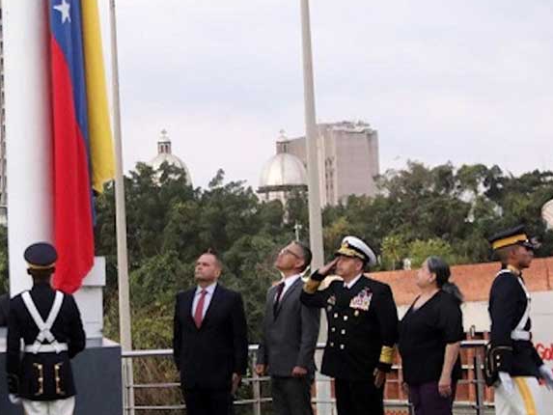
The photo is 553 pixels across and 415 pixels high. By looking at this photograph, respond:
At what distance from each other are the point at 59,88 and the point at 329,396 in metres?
9.84

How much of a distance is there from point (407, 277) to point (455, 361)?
34.1m

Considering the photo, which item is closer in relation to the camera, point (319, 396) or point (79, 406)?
point (79, 406)

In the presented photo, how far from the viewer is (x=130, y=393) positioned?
1714cm

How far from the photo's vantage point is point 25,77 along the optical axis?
14.2m

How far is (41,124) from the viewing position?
1420cm

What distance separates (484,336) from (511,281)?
2902 centimetres

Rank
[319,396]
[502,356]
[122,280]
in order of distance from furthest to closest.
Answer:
[122,280], [319,396], [502,356]

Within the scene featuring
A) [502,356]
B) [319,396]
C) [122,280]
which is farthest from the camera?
[122,280]

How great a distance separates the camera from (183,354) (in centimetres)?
1457

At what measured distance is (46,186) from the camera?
14.1 meters

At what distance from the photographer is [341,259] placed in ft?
46.9

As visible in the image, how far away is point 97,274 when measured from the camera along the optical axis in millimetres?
14356

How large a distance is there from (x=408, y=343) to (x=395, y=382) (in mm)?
21623

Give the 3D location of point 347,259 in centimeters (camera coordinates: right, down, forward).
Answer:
(53, 38, 1421)

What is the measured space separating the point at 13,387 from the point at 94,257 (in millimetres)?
1602

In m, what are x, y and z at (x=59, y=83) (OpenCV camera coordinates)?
(-1.62, -0.93, 14.13)

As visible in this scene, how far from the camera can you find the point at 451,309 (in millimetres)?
13665

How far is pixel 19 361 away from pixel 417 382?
2.92 m

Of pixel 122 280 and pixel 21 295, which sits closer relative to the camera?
pixel 21 295

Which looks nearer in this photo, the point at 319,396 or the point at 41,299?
the point at 41,299

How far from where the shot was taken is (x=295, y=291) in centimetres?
1459

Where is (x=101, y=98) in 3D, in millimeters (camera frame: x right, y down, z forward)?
(-1346, -837, 14616)
